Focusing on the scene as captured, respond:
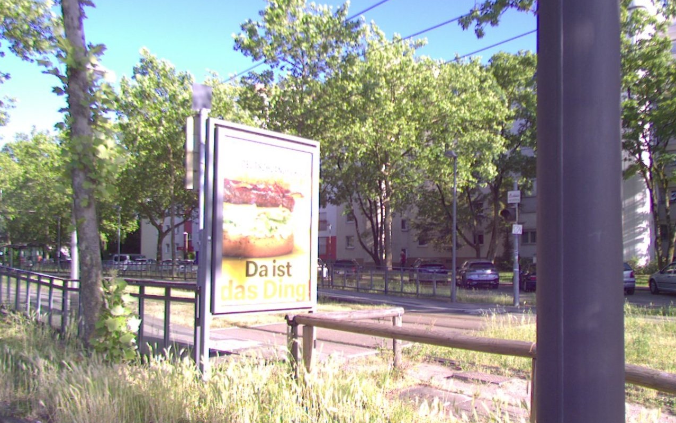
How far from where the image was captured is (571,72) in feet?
6.27

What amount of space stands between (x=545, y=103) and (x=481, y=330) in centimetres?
867

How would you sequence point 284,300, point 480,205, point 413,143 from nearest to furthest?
point 284,300, point 413,143, point 480,205

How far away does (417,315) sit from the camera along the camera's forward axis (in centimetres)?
1316

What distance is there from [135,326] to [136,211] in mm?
57198

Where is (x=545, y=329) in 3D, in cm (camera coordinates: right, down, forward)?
(388, 214, 947)

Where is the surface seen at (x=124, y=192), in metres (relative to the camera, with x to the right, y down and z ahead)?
(-17.19, -1.42, 44.90)

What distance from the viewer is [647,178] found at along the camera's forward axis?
1199 inches

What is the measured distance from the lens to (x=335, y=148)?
95.3 feet

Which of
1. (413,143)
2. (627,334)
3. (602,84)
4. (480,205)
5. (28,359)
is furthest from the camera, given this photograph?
(480,205)

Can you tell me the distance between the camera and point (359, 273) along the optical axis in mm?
19387

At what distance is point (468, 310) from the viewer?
45.7ft

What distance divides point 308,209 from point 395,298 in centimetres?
1159

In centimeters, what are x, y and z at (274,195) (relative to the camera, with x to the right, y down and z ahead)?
(-69, -17, 598)

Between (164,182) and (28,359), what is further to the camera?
(164,182)

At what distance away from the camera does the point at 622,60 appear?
6.16 feet

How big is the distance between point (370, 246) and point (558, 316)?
129 ft

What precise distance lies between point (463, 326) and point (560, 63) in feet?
30.6

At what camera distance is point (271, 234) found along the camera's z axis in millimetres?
5909

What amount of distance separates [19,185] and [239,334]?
4781 centimetres

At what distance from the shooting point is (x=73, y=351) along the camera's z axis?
7568 millimetres

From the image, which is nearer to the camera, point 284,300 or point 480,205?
point 284,300

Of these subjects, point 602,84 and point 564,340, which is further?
point 564,340
